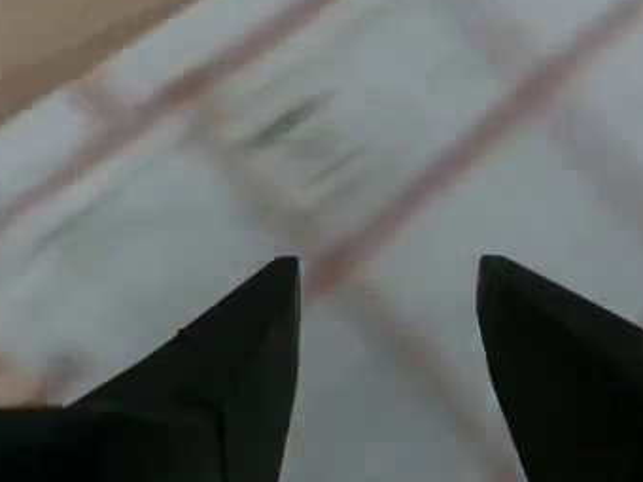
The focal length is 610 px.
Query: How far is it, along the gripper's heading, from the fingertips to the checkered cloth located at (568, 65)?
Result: ~6.0 centimeters.
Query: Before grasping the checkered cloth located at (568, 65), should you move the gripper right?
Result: Yes.
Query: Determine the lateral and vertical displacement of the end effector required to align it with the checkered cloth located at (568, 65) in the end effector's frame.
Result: Right by 4.8 centimeters, up by 3.1 centimeters.
